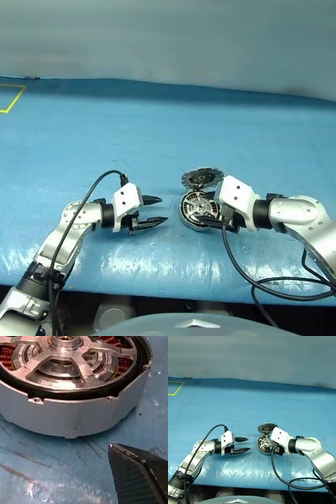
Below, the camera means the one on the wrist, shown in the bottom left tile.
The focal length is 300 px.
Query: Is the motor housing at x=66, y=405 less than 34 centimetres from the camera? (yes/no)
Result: Yes
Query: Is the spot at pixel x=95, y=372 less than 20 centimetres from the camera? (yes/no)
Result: Yes
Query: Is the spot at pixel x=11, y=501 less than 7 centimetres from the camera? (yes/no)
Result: No
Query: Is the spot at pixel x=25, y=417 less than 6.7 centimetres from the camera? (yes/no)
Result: No
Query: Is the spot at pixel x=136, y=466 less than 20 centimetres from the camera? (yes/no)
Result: Yes
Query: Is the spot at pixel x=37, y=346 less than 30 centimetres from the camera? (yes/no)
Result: Yes
